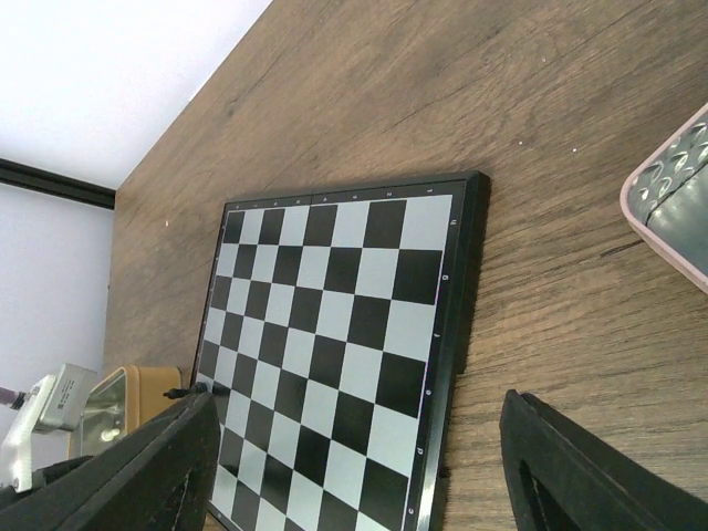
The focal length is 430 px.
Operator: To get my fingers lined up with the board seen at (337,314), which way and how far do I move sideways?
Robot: 13 mm to the left
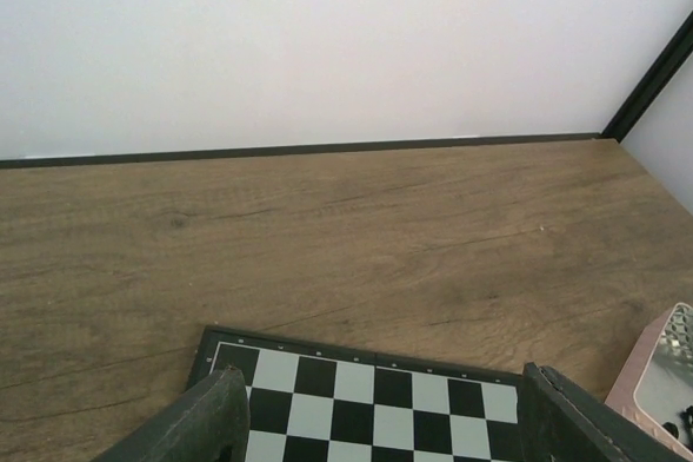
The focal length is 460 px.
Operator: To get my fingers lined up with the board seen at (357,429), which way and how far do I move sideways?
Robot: 19 mm to the left
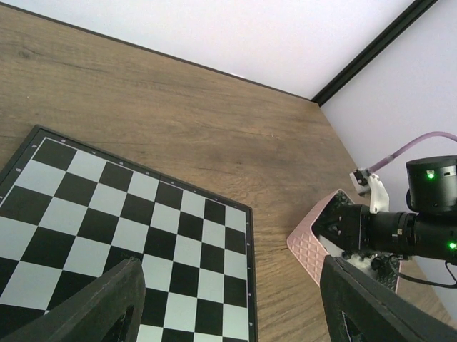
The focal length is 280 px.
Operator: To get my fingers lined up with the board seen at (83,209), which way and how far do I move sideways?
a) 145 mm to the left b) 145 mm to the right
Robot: a) 145 mm to the left
